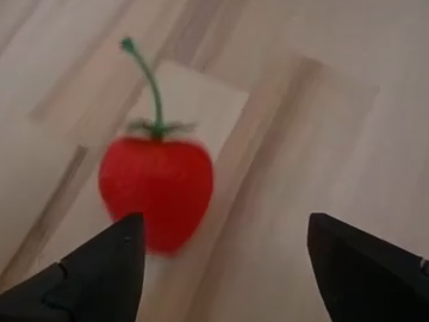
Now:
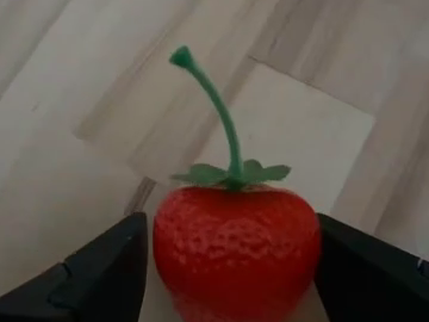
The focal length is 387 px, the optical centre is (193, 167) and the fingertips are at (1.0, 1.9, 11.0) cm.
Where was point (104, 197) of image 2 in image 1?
[48, 163]
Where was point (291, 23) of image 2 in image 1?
[191, 27]
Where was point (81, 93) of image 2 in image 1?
[35, 86]
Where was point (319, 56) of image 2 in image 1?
[211, 51]
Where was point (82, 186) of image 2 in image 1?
[32, 156]
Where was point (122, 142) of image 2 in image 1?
[63, 121]
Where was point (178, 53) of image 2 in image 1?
[124, 40]
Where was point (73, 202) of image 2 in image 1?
[25, 168]
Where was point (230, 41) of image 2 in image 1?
[147, 41]
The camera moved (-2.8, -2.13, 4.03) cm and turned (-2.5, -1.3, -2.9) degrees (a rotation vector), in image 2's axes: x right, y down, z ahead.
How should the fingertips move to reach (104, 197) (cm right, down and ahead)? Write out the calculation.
Match in image 1: (48, 163)
Lens distortion: small
Without the rotation = (48, 163) rotated by (2.5, 1.3, 2.9) degrees = (58, 139)
Shift in y = 139 − 197 = -58 px
Pixels from centre = 139 − 167 = -28 px
Depth = (focal length × move down − pixels from centre × move ahead) ÷ shift = (387 × (-2.13) − (-28) × 4.03) ÷ (-58) = (-824.31 − (-112.84)) ÷ (-58) = -711.47 ÷ (-58) = 12.3 cm
Right of the camera = (x − centre x) × depth ÷ focal length = (104 − 193) × 12.3 ÷ 387 = -2.8 cm
Down from the camera = (y − centre y) × depth ÷ focal length = (197 − 167) × 12.3 ÷ 387 = 1.0 cm
Offset = (right, down, depth) − fingertips = (-2.8, 1.0, 12.3) − (1.0, 1.9, 11.0) = (-3.8, -0.9, 1.3) cm
Would closing now pinch that exact spot? no
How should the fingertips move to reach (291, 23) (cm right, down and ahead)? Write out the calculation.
Match in image 1: (191, 27)
Lens distortion: small
Without the rotation = (191, 27) rotated by (2.5, 1.3, 2.9) degrees = (207, 8)
Shift in x = 207 − 291 = -84 px
Pixels from centre = 207 − 193 = 14 px
Depth = (focal length × move right − pixels from centre × move ahead) ÷ shift = (387 × (-2.8) − 14 × 4.03) ÷ (-84) = (-1083.6 − 56.42) ÷ (-84) = -1140.02 ÷ (-84) = 13.6 cm
Right of the camera = (x − centre x) × depth ÷ focal length = (291 − 193) × 13.6 ÷ 387 = 3.4 cm
Down from the camera = (y − centre y) × depth ÷ focal length = (23 − 167) × 13.6 ÷ 387 = -5.1 cm
Offset = (right, down, depth) − fingertips = (3.4, -5.1, 13.6) − (1.0, 1.9, 11.0) = (2.4, -7.0, 2.6) cm
Would closing now pinch that exact spot? no
